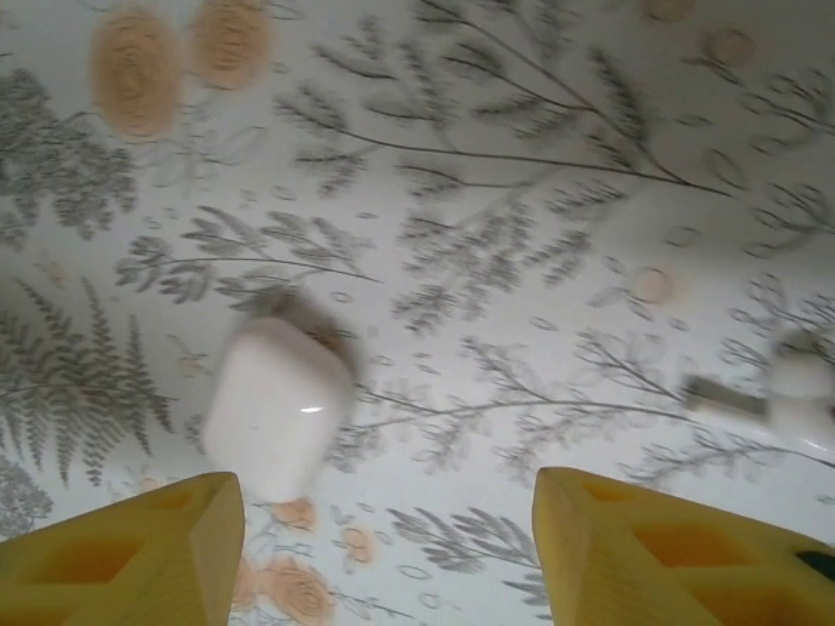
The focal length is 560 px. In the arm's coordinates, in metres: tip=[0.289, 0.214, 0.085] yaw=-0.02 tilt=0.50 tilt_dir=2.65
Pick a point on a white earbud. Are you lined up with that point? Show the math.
White earbud: pixel (804, 369)
Where the gripper would land: (498, 356)
Gap right in the image ≈ 0.071 m
Gap up in the image ≈ 0.007 m, ignoring height (the point only appears below the landing spot because of the viewpoint)
Image right, in the arm's axes = (cos(yaw), sin(yaw)) = (cos(-0.02), sin(-0.02)) = (1.000, -0.020)
Image up, in the arm's axes = (-sin(yaw), cos(yaw)) = (0.020, 1.000)
Move = gap right × image right + gap up × image up = 0.071 × (1.000, -0.020) + 0.007 × (0.020, 1.000) = (0.071, 0.006) m
Target = tip + move = (0.289, 0.214) + (0.071, 0.006) = (0.360, 0.220) m
Length of the move = √(0.071² + 0.006²) = 0.071 m
Lined up (within 0.02 m)? 0.071 ≥ 0.02, so no
